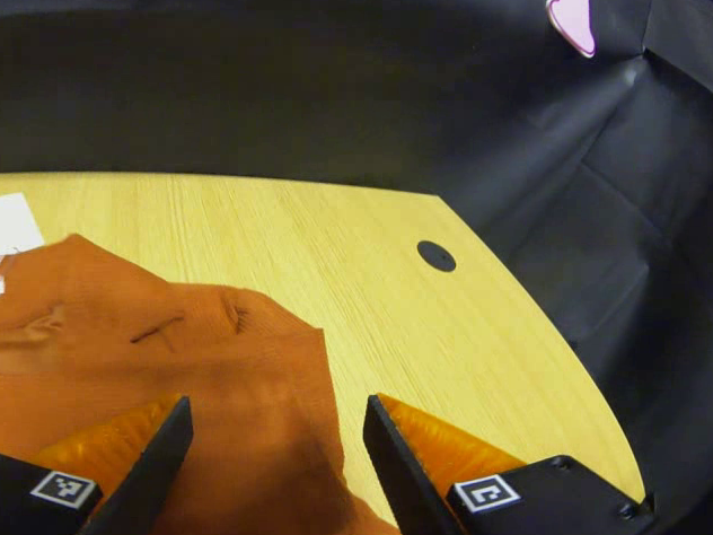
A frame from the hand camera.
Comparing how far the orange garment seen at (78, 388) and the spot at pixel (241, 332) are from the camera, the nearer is the orange garment seen at (78, 388).
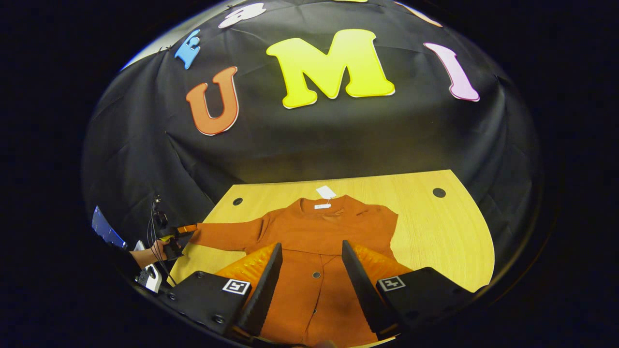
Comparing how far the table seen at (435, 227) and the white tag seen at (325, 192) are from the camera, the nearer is the table.
